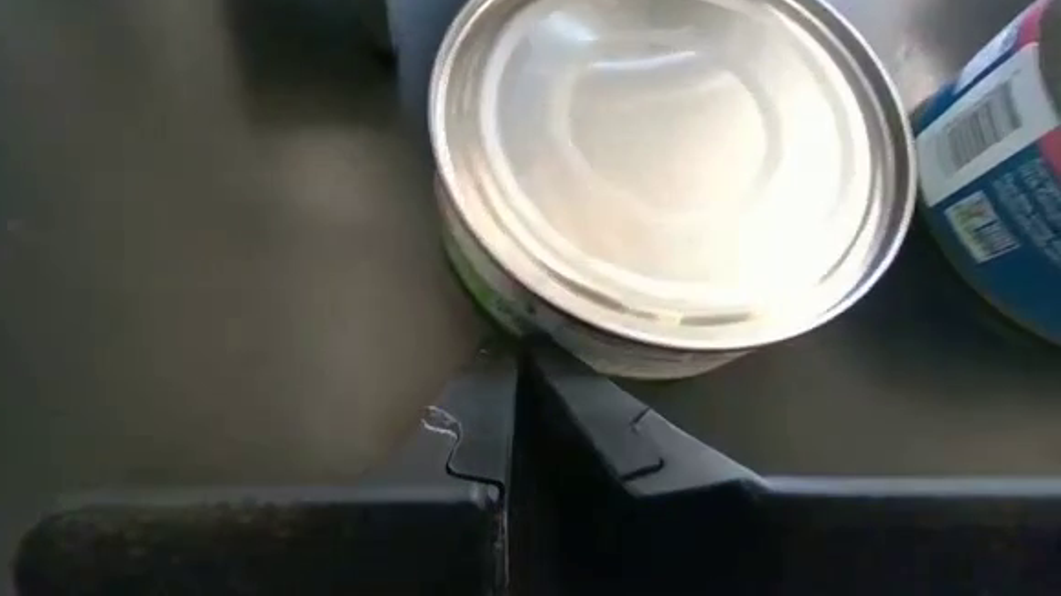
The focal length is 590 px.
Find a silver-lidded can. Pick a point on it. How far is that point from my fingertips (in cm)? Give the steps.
Where the fingertips would meet: pixel (532, 368), depth: about 10.9 cm
Silver-lidded can: pixel (672, 132), depth: about 10.1 cm
Forward = object depth - fingertip depth = 10.1 - 10.9 = -0.8 cm
Right of the fingertips: about 2.3 cm
Down from the fingertips: about -4.2 cm
Distance = sqrt(forward^2 + right^2 + down^2) = sqrt((-0.8)^2 + 2.3^2 + (-4.2)^2) = 4.9 cm
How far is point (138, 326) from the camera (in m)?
0.12
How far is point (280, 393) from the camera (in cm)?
11.6
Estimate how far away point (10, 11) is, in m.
0.15
